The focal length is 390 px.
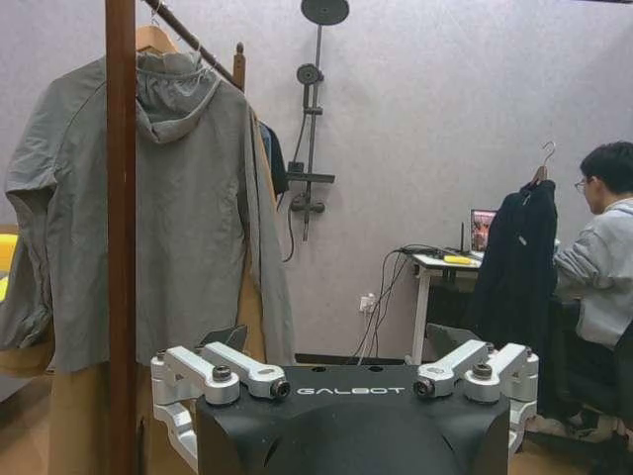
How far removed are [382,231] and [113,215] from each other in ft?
5.705

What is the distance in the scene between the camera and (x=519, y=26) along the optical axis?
7.006 ft

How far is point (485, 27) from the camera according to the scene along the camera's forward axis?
2133 mm

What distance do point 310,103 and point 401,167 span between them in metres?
0.623

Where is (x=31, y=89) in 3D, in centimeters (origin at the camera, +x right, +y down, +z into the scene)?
(-161.9, -86.9, 217.3)

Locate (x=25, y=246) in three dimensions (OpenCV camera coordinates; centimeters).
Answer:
(-57.2, 0.6, 75.3)

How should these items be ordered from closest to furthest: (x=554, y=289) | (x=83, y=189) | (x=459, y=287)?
(x=83, y=189) → (x=554, y=289) → (x=459, y=287)

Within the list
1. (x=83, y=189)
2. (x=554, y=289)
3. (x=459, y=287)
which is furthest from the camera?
(x=459, y=287)

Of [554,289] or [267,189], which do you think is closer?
[267,189]

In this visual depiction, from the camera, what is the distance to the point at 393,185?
87.86 inches

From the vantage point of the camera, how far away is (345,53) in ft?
7.019

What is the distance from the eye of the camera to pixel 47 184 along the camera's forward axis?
71.8 centimetres

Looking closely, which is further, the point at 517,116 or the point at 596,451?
the point at 517,116

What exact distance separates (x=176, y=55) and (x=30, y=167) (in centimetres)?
35.0

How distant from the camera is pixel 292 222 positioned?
224.2 cm

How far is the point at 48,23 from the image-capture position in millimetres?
2135

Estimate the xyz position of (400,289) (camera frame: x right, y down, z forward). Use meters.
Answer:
(0.476, 0.268, 2.272)

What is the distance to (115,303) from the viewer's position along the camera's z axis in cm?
73.7

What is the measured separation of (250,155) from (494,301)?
1037 mm

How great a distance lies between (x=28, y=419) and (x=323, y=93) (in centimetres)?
205.3

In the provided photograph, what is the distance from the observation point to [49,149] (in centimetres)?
74.2

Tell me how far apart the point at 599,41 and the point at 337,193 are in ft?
5.536

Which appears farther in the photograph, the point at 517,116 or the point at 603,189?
the point at 517,116
